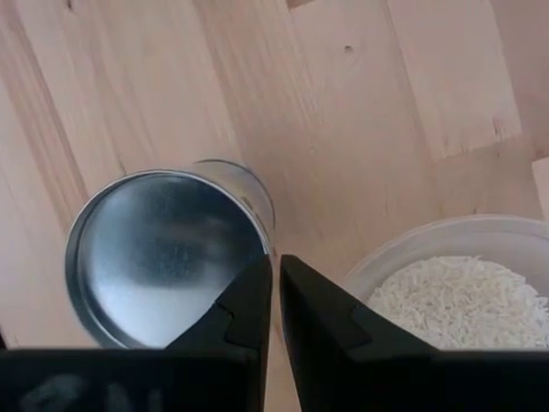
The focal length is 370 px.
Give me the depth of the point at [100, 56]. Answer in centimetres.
19.6cm
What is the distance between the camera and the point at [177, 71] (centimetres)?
19.7cm
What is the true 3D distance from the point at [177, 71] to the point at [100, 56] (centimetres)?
4.5cm
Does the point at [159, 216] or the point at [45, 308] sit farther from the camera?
the point at [45, 308]
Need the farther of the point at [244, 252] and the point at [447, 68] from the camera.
the point at [447, 68]
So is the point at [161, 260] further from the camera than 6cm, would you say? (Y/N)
Y
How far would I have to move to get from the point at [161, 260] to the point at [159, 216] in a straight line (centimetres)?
1.4cm
